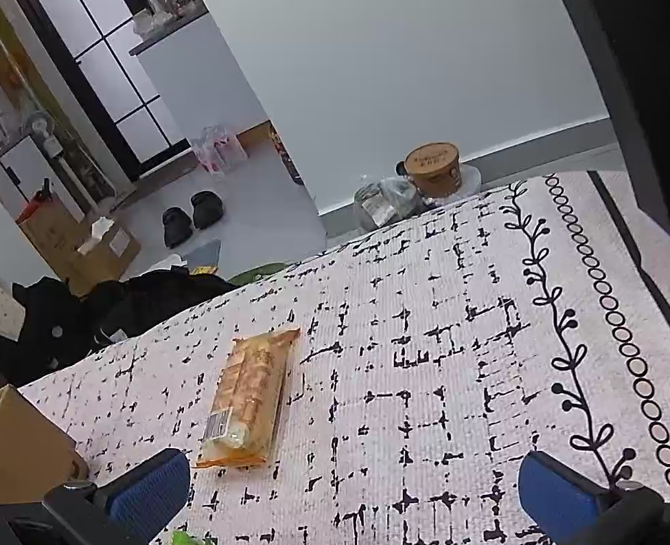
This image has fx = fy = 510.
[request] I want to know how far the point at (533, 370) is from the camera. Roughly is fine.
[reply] Maybe 0.2 meters.
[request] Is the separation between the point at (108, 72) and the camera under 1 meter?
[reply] No
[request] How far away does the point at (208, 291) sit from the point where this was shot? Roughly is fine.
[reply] The depth is 1.2 meters.
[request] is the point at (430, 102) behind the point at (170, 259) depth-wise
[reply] No
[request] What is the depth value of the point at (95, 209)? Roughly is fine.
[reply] Roughly 3.0 meters from the viewpoint.
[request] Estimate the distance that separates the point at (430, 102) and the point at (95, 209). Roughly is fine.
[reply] 2.5 meters
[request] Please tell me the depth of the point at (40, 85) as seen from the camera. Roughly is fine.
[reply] Depth: 2.7 meters.
